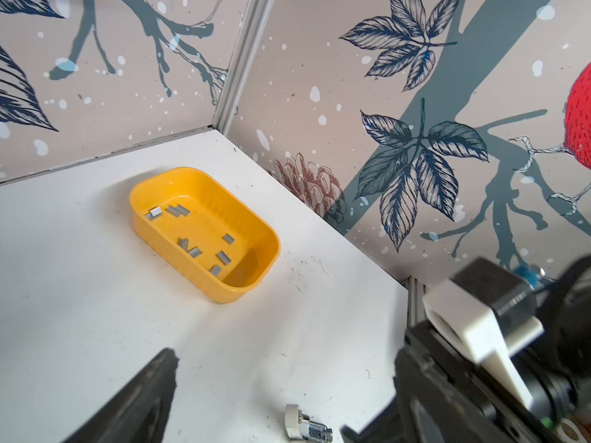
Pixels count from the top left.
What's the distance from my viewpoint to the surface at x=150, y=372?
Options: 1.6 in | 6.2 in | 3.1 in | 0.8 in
3.1 in
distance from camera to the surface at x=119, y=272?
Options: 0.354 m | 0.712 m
0.354 m
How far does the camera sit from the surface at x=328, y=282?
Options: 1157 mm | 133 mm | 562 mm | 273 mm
562 mm
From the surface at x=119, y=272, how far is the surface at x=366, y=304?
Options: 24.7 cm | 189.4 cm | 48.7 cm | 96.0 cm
48.7 cm
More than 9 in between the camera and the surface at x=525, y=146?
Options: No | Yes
Yes
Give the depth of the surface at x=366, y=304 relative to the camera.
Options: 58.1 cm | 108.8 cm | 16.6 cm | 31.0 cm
58.1 cm
